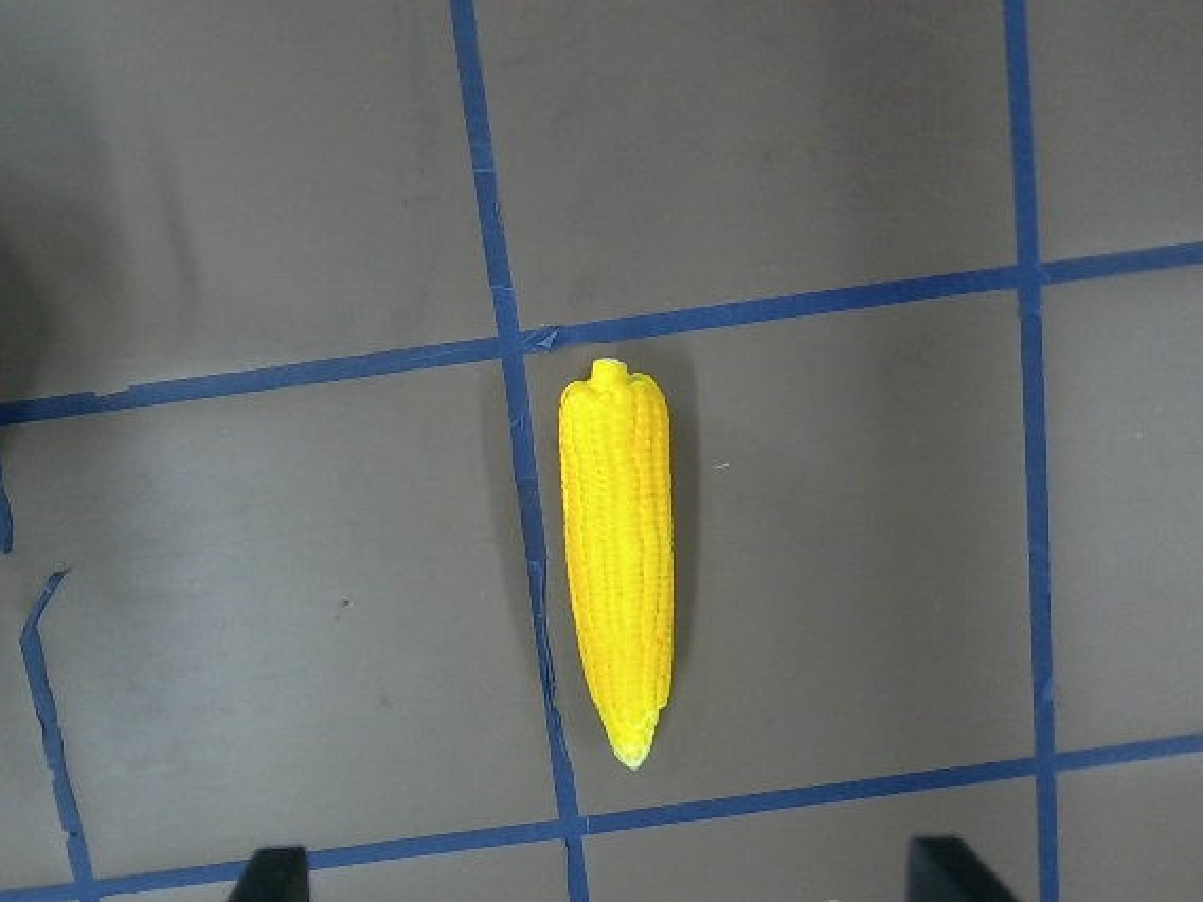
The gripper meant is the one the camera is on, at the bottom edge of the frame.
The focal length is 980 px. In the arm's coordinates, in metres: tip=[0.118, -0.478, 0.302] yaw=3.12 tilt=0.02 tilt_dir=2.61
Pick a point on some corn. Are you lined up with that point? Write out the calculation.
Corn: at (613, 413)
Spot straight below the gripper: (547, 558)
Gap right in the image ≈ 0.028 m
Gap up in the image ≈ 0.070 m
Image right, in the arm's axes = (cos(yaw), sin(yaw)) = (cos(3.12), sin(3.12)) = (-1.000, 0.022)
Image up, in the arm's axes = (-sin(yaw), cos(yaw)) = (-0.022, -1.000)
Move = gap right · image right + gap up · image up = 0.028 · (-1.000, 0.022) + 0.070 · (-0.022, -1.000) = (-0.030, -0.069) m
New position = tip + move = (0.118, -0.478) + (-0.030, -0.069) = (0.088, -0.547) m
Length of the move = √((-0.030)² + (-0.069)²) = 0.075 m
Lined up (within 0.02 m)? 0.075 ≥ 0.02, so no
